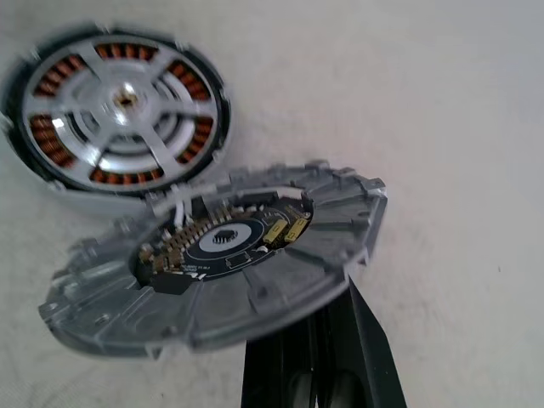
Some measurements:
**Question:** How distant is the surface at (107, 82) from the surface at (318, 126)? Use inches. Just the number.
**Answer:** 4.6

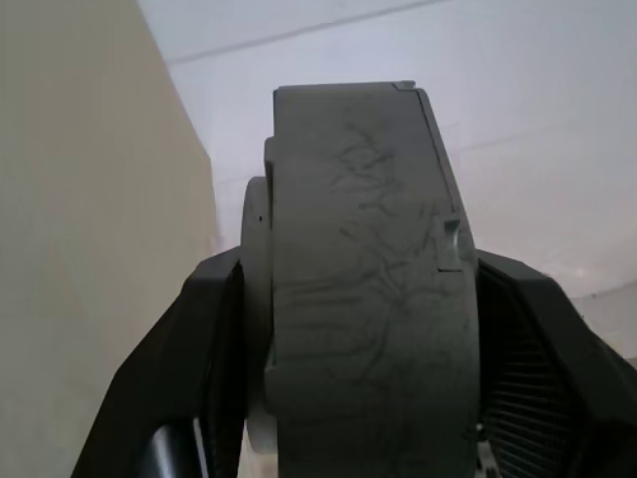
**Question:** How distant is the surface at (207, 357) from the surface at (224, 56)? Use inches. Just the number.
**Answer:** 22.3

